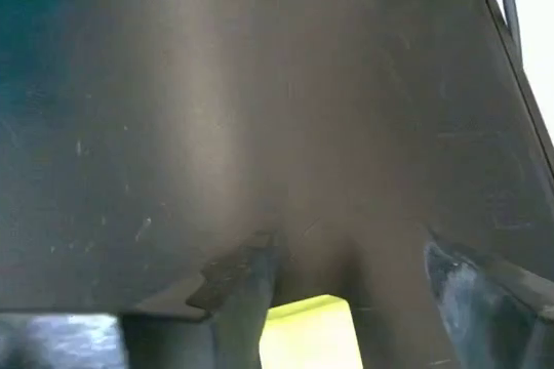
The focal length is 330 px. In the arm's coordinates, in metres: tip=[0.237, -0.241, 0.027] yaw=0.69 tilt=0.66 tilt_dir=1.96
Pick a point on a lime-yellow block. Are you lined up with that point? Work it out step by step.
Lime-yellow block: pixel (312, 330)
Where the gripper would land, going straight down: (329, 253)
Gap right in the picture ≈ -0.012 m
Gap up in the picture ≈ -0.026 m
Picture right, in the arm's axes = (cos(yaw), sin(yaw)) = (cos(0.69), sin(0.69)) = (0.771, 0.637)
Picture up, in the arm's axes = (-sin(yaw), cos(yaw)) = (-0.637, 0.771)
Move = gap right * picture right + gap up * picture up = -0.012 * (0.771, 0.637) + (-0.026) * (-0.637, 0.771) = (0.007, -0.028) m
Target = tip + move = (0.237, -0.241) + (0.007, -0.028) = (0.244, -0.269) m
Distance to move = sqrt(0.007^2 + (-0.028)^2) = 0.029 m
Lined up (within 0.02 m)? 0.029 >= 0.02, so no
